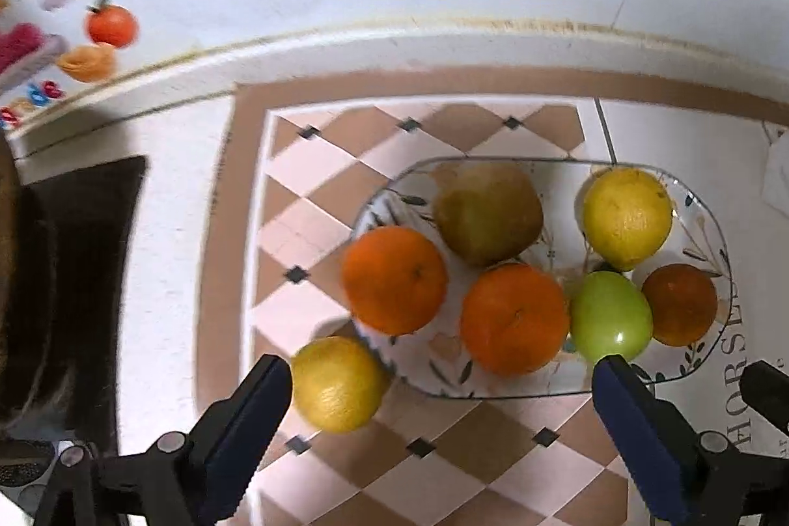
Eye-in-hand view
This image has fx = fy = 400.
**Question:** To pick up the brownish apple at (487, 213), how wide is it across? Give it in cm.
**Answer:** It's about 6.5 cm across.

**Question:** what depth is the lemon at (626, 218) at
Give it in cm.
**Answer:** Maybe 22.7 cm.

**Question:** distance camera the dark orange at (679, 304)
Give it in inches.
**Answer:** 8.3 in, roughly.

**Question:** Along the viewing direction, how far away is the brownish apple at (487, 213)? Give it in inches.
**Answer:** Estimated at 8.6 in.

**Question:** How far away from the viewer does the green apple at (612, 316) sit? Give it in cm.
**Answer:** The green apple at (612, 316) sits about 20.8 cm away.

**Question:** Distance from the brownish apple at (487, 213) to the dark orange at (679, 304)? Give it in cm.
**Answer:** Just about 13.2 cm.

